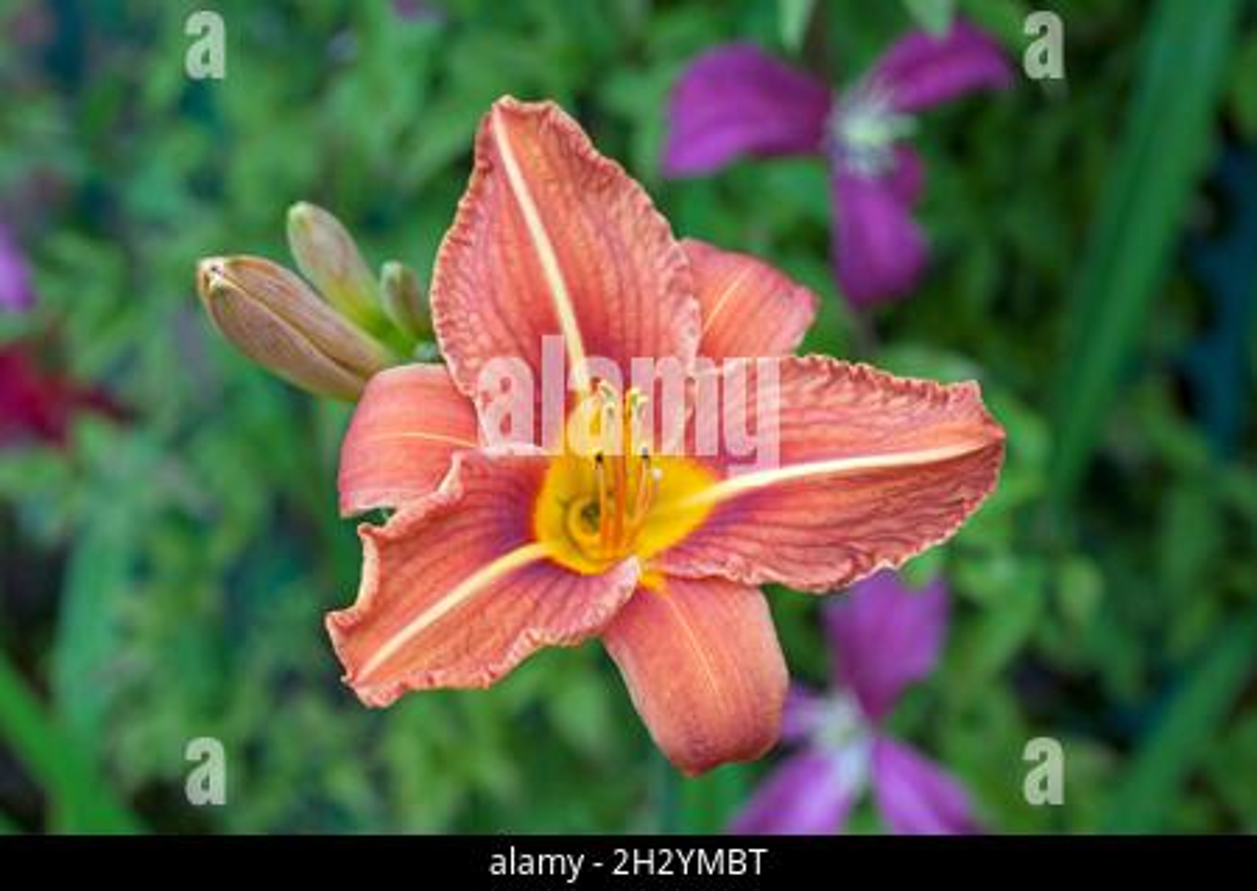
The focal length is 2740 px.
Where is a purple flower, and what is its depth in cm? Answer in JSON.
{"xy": [836, 132], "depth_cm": 64.1}
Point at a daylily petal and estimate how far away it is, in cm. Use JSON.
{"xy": [836, 473], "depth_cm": 44.1}
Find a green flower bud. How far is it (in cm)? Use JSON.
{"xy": [286, 328], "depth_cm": 44.7}
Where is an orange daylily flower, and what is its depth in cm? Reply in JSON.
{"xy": [641, 495], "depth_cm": 46.6}
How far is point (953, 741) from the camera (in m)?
0.718
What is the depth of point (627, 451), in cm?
46.5
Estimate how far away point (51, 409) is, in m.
0.784
